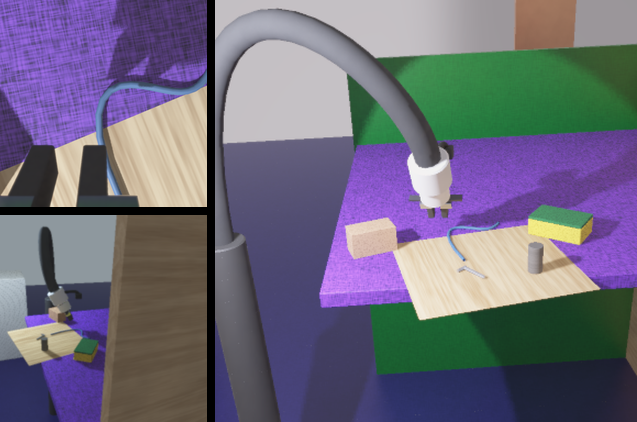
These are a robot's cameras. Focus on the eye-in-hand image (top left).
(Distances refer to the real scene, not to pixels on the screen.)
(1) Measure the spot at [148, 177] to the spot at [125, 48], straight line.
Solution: ~11.0 cm
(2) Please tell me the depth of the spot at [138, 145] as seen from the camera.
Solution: ~15.9 cm
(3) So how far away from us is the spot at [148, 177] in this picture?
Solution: ~15.9 cm
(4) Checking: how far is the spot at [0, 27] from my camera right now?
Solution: ~15.5 cm
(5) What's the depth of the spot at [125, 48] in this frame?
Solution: ~15.9 cm
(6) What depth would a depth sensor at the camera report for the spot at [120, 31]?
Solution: ~15.9 cm
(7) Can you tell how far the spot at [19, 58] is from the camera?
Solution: ~15.5 cm
